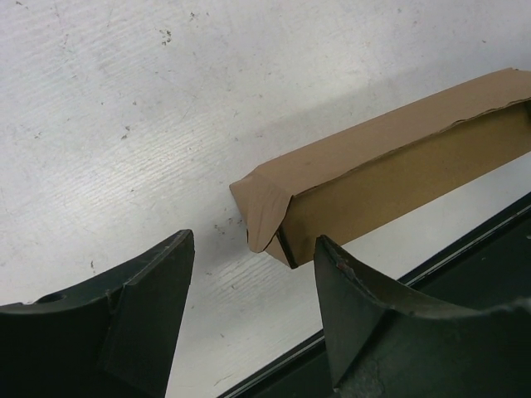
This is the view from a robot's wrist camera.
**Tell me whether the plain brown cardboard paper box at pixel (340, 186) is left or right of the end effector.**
right

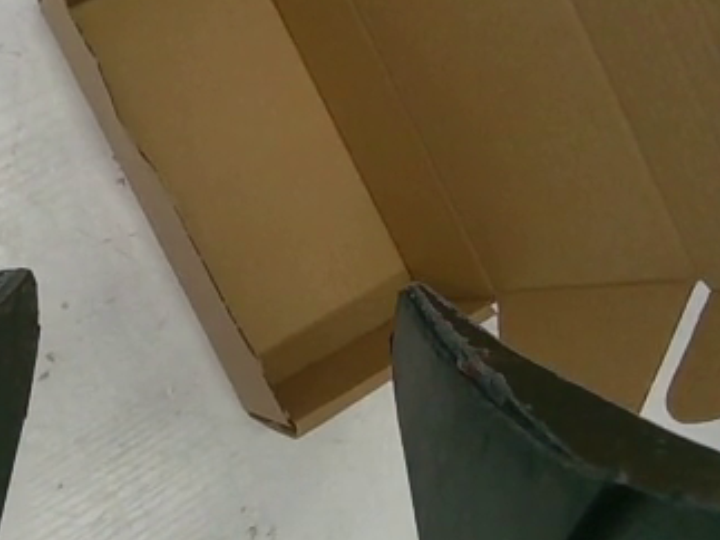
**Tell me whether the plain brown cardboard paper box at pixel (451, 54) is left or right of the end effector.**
right

